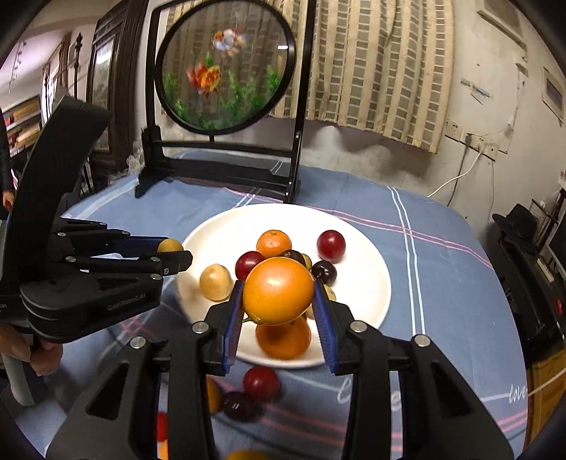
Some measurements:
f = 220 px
grip width for the orange fruit at (278, 293)	0.036 m
nearer of the dark purple fruit at (323, 270) and the red tomato at (262, 385)	the red tomato
d(the dark purple fruit at (323, 270), the small orange at (287, 340))	0.113 m
